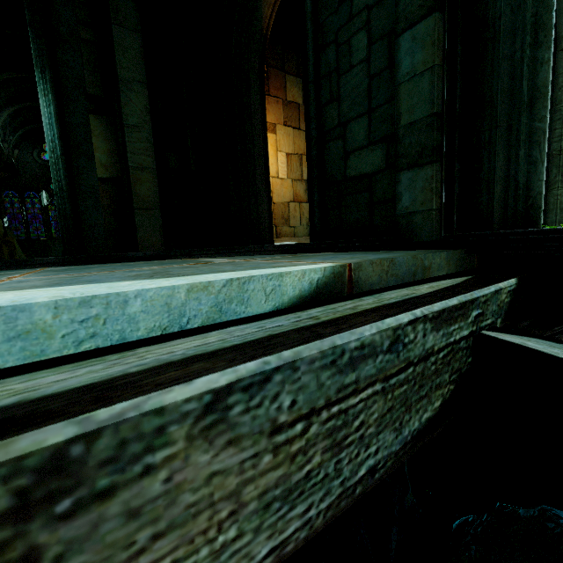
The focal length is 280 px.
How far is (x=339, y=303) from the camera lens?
136cm

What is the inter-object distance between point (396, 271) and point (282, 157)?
7.63 m

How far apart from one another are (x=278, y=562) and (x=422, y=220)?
2.61 m

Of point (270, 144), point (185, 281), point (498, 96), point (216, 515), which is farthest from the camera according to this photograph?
point (270, 144)

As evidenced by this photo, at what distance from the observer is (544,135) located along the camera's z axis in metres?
2.15

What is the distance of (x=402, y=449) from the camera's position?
1140mm

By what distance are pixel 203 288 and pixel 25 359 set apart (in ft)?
1.82

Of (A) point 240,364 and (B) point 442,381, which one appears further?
(B) point 442,381

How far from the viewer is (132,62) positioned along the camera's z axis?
5281 mm

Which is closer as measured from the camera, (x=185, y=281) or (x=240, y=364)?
(x=240, y=364)

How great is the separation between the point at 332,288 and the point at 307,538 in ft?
3.28

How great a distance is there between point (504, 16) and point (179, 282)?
3130 millimetres

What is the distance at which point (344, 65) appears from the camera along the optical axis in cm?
317

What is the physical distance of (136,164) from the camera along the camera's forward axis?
5445 millimetres

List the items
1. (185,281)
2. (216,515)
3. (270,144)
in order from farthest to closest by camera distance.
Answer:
(270,144) → (185,281) → (216,515)

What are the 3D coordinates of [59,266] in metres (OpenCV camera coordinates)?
(-2.91, -0.19, 3.69)

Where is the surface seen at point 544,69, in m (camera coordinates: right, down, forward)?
(1.95, -1.57, 2.09)

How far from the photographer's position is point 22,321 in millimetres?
798

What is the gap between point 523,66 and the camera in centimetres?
214

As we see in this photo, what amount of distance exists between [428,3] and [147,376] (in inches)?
134

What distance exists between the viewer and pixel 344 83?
3.20 metres

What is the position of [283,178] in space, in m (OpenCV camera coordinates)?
(0.07, -3.14, 8.54)
